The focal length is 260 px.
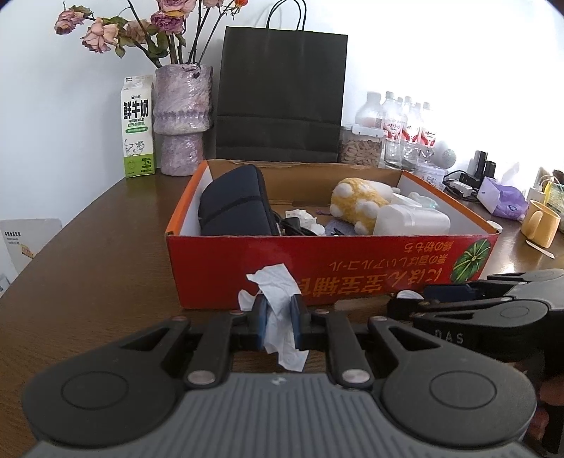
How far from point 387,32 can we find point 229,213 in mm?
666

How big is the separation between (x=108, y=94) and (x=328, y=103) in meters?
0.560

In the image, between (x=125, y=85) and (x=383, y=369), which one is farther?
(x=125, y=85)

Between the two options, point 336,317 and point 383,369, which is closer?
point 383,369

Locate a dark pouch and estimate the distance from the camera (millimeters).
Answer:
[236,204], 237 millimeters

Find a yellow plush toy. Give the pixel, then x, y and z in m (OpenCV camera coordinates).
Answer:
(356, 204), at (0.097, -0.039, 0.320)

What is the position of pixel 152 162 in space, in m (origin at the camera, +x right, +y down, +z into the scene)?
(-0.288, -0.168, 0.532)

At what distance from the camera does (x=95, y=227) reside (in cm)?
31.7

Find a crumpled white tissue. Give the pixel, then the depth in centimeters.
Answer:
(279, 292), 15.6 centimeters

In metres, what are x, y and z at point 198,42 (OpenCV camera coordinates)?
(-0.189, -0.451, 0.471)

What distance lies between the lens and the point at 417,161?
57.8cm

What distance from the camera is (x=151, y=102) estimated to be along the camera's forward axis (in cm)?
47.0

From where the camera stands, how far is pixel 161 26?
315 millimetres

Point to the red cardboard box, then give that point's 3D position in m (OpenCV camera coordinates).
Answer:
(317, 261), at (0.028, 0.018, 0.191)

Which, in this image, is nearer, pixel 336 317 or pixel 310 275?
pixel 336 317

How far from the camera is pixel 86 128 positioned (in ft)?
1.777

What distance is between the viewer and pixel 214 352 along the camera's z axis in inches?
2.75

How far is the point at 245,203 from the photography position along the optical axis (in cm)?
23.4

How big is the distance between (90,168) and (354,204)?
0.712m

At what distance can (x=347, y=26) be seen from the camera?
1.600ft

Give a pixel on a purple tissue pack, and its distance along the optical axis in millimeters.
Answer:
[504,199], 470 millimeters

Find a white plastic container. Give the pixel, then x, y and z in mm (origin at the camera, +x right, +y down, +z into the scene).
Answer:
(412, 220), at (132, -15, 237)

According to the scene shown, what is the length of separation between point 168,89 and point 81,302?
1.416 feet
